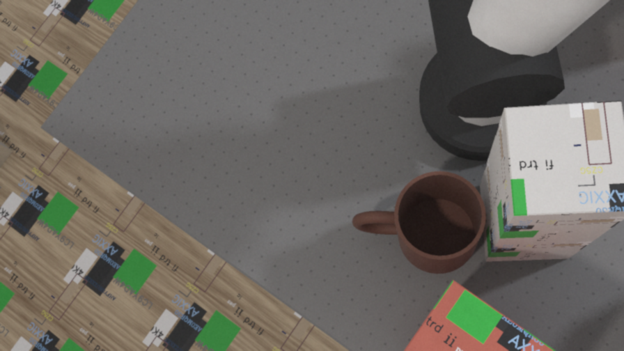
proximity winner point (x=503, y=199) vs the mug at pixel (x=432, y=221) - point (x=503, y=199)
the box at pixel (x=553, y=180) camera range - 438 mm
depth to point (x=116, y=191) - 1574 mm
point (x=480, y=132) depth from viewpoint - 629 mm
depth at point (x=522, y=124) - 449 mm
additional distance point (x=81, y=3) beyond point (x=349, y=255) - 1049 mm
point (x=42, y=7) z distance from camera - 1717 mm
